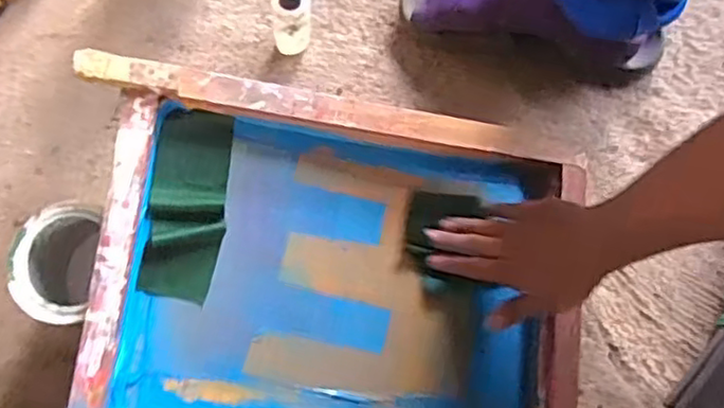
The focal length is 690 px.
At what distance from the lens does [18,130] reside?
2.537ft

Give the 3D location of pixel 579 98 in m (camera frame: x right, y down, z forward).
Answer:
(0.239, -0.116, 0.764)

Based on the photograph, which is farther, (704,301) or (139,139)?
(704,301)

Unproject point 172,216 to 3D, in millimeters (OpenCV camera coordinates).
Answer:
(-175, 12, 635)

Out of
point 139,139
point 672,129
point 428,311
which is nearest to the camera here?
point 139,139

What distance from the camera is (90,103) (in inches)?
30.81

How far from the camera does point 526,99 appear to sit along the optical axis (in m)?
0.774

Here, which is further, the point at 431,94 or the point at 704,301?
the point at 431,94

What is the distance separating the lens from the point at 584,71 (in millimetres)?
753

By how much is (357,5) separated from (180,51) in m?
0.209

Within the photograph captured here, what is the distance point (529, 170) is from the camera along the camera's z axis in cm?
70.3

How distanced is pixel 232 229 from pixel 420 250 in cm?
18.7

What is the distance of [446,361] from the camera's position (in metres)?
0.664

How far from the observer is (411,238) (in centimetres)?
69.6

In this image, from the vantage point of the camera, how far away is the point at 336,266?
2.191 feet

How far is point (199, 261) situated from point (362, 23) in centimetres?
33.7

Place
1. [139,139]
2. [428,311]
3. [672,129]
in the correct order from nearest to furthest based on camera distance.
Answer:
1. [139,139]
2. [428,311]
3. [672,129]

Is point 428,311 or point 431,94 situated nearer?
point 428,311

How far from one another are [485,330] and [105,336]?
350 mm

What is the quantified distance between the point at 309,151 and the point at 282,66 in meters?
0.160

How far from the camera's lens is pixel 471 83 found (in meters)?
0.774

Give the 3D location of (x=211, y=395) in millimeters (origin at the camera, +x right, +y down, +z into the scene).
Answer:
(-135, 172, 618)

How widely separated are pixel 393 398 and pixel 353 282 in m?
0.116
